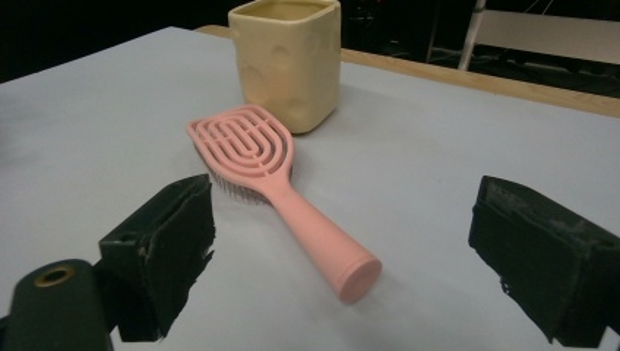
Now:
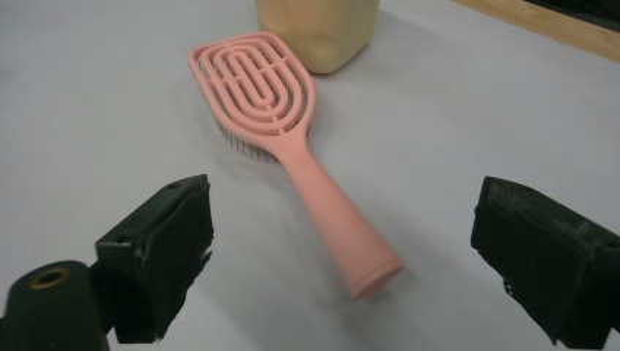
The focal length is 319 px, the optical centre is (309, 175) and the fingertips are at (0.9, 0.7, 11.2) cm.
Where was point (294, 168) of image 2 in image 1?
[279, 200]
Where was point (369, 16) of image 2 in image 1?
[333, 87]
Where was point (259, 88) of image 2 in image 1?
[246, 143]
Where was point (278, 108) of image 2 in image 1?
[263, 157]
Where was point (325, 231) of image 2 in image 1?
[308, 244]
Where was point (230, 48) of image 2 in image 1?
[221, 119]
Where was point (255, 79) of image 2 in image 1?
[242, 137]
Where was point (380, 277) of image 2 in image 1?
[358, 268]
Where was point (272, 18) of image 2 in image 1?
[255, 94]
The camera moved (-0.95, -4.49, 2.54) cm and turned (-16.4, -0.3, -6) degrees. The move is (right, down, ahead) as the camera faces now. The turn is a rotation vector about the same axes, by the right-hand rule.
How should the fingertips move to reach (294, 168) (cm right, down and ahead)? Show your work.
Match in image 1: (279, 200)
Lens distortion: small
With the camera's turn undone = (279, 200) rotated by (16.4, 0.3, 6) degrees = (282, 105)
Shift in y = 105 - 168 = -63 px
Pixels from centre = 105 - 175 = -70 px
Depth = (focal length · move down - pixels from centre · move ahead) / shift = (319 · (-4.49) - (-70) · 2.54) / (-63) = (-1432.31 - (-177.8)) / (-63) = -1254.51 / (-63) = 19.9 cm
Right of the camera = (x - centre x) · depth / focal length = (294 - 309) · 19.9 / 319 = -0.9 cm
Down from the camera = (y - centre y) · depth / focal length = (168 - 175) · 19.9 / 319 = -0.4 cm
From the fingertips = (right, down, depth) - fingertips = (-0.9, -0.4, 19.9) - (0.9, 0.7, 11.2) = (-1.8, -1.1, 8.7) cm
Would the fingertips close on that exact spot? no
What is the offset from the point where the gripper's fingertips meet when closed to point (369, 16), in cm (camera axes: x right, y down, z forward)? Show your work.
Match in image 1: (333, 87)
Lens distortion: small
With the camera's turn undone = (333, 87) rotated by (16.4, 0.3, 6) degrees = (354, -19)
Shift in y = -19 - 16 = -35 px
Pixels from centre = -19 - 175 = -194 px
Depth = (focal length · move down - pixels from centre · move ahead) / shift = (319 · (-4.49) - (-194) · 2.54) / (-35) = (-1432.31 - (-492.76)) / (-35) = -939.55 / (-35) = 26.8 cm
Right of the camera = (x - centre x) · depth / focal length = (369 - 309) · 26.8 / 319 = 5.0 cm
Down from the camera = (y - centre y) · depth / focal length = (16 - 175) · 26.8 / 319 = -13.4 cm
From the fingertips = (right, down, depth) - fingertips = (5.0, -13.4, 26.8) - (0.9, 0.7, 11.2) = (4.1, -14.1, 15.6) cm
Would the fingertips close on that exact spot? no
